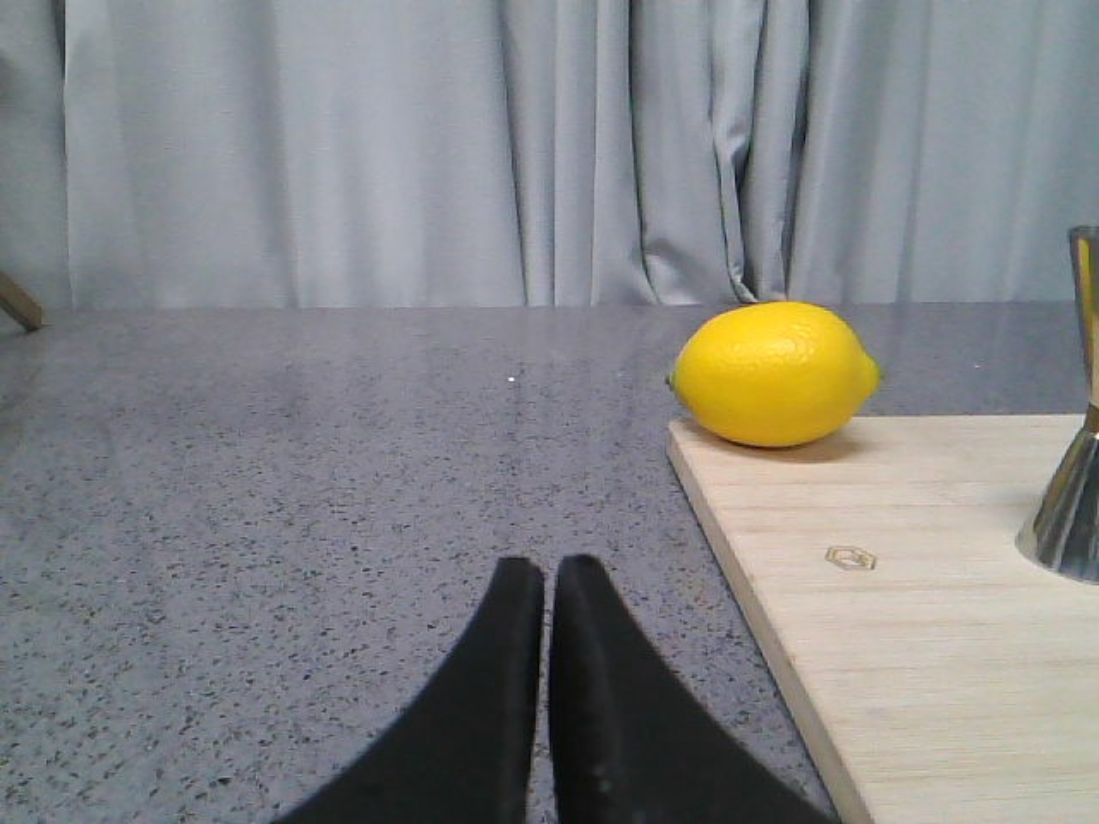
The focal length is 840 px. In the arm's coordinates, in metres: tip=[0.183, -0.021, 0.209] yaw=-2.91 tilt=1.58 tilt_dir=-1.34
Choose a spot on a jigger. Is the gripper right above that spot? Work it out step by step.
Jigger: pixel (1058, 539)
Spot straight below the gripper: below the image
Error right in the image ≈ 0.181 m
Error up in the image ≈ 0.158 m
Image right, in the arm's axes = (cos(yaw), sin(yaw)) = (cos(-2.91), sin(-2.91)) = (-0.973, -0.230)
Image up, in the arm's axes = (-sin(yaw), cos(yaw)) = (0.230, -0.973)
Move = error right · image right + error up · image up = 0.181 · (-0.973, -0.230) + 0.158 · (0.230, -0.973) = (-0.140, -0.195) m
Target = tip + move = (0.183, -0.021) + (-0.140, -0.195) = (0.043, -0.216) m
Distance to move = √((-0.140)² + (-0.195)²) = 0.240 m
Lined up (within 0.02 m)? 0.240 ≥ 0.02, so no
